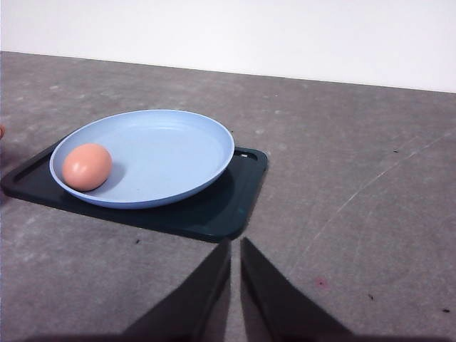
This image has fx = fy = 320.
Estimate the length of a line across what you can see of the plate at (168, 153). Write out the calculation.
Actual span ≈ 19.1 cm
Edge pixels: (50, 170), (233, 147)
Apparent span = √((233 − 50)² + (170 − 147)²) = 184 px
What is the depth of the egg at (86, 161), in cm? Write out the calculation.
Actual span ≈ 5.1 cm
Edge pixels: (86, 143), (86, 190)
Apparent span = 190 − 143 = 47 px
Distance from the camera = focal length × actual span ÷ apparent span = 320 × 5.1 ÷ 47 = 34.7 cm
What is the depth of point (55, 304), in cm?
23.3
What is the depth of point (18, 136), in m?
0.447
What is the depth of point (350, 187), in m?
0.366
